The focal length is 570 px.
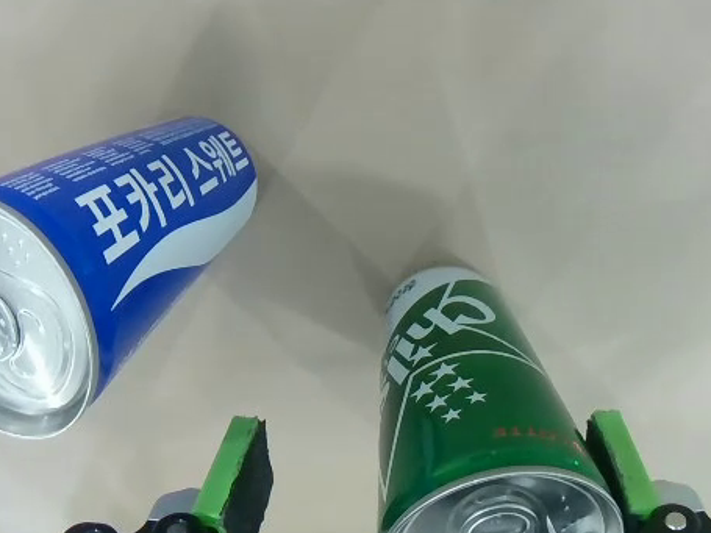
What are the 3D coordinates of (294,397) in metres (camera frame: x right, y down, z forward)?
(-0.027, 0.058, 0.245)

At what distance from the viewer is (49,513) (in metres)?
0.290

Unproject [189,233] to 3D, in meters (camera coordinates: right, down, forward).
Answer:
(-0.043, -0.008, 0.142)

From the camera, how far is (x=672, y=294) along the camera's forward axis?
0.708 feet

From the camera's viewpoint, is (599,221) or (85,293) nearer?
(85,293)

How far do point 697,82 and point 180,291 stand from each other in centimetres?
20.1

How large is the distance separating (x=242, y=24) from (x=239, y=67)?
0.017 meters

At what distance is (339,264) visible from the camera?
8.74 inches

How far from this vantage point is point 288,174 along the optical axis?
211 millimetres

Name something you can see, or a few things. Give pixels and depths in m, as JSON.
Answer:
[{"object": "green can", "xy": [472, 399], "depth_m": 0.121}]

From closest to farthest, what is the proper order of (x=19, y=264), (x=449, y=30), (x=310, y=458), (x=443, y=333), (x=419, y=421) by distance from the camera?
1. (x=19, y=264)
2. (x=419, y=421)
3. (x=443, y=333)
4. (x=449, y=30)
5. (x=310, y=458)

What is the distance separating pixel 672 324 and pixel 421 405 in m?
0.154

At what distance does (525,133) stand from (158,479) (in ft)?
0.788

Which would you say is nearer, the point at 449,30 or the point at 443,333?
the point at 443,333

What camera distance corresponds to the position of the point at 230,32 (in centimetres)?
19.4

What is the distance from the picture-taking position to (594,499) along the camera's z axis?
4.00 inches

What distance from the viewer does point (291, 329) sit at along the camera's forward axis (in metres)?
0.233

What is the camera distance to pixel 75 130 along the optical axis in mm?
211
